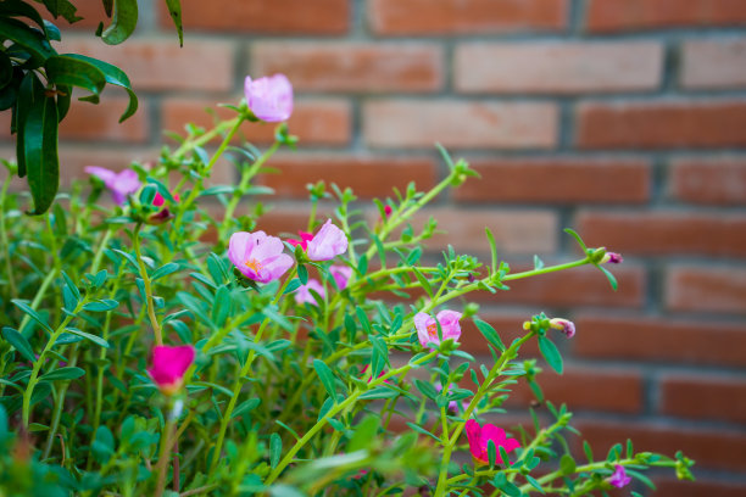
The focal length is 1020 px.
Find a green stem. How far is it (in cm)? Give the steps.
Position in the image: (244, 373)
Edge pixels: (210, 465), (295, 266)
Apparent span = sqrt((295 - 210)^2 + (465 - 266)^2) = 216 px
Physical span: about 10.9 cm
Depth = focal length * physical span / apparent span = 1020 * 10.9 / 216 = 51.5 cm
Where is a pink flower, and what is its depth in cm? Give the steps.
Position in the image: (259, 256)
Edge pixels: (228, 243), (289, 268)
Apparent span = sqrt((289 - 228)^2 + (268 - 243)^2) = 66 px
Physical span: about 3.2 cm
Depth = focal length * physical span / apparent span = 1020 * 3.2 / 66 = 49.5 cm
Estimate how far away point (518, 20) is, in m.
1.170
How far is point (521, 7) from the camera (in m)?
1.165
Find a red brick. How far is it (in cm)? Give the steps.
Position in the image: (558, 66)
Edge pixels: (454, 71), (661, 66)
Apparent span = sqrt((661 - 454)^2 + (71 - 66)^2) = 207 px
Physical span: about 23.9 cm
Depth = focal length * physical span / apparent span = 1020 * 23.9 / 207 = 117.8 cm
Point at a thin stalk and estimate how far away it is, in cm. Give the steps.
Position in the image: (146, 286)
Edge pixels: (135, 227), (159, 344)
Apparent span = sqrt((159 - 135)^2 + (344 - 227)^2) = 119 px
Physical span: about 5.5 cm
Depth = focal length * physical span / apparent span = 1020 * 5.5 / 119 = 47.1 cm
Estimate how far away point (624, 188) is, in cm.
119.0
